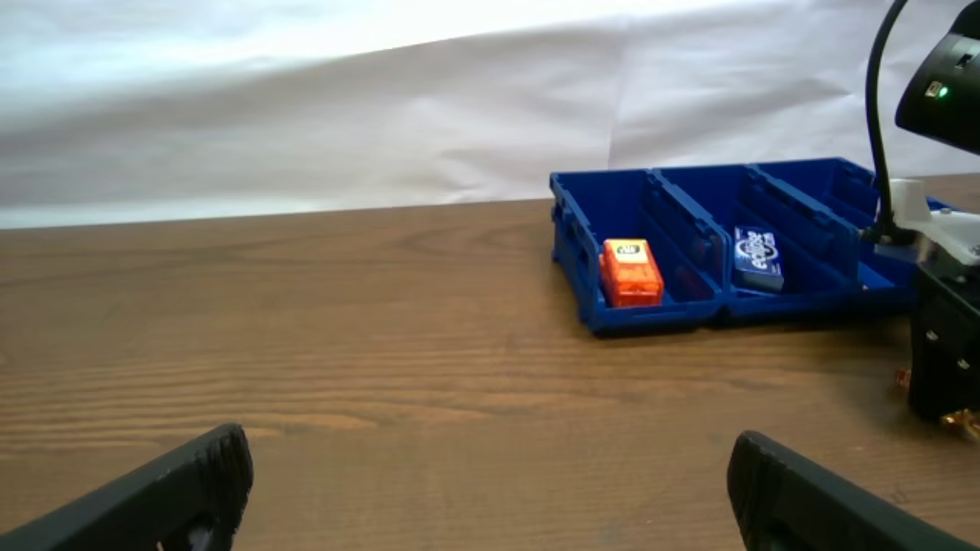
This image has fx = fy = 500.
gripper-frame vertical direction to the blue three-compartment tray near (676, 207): Down
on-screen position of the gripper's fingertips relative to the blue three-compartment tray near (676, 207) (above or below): Below
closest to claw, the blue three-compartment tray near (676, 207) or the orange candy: The orange candy
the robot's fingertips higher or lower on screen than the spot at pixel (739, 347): Lower
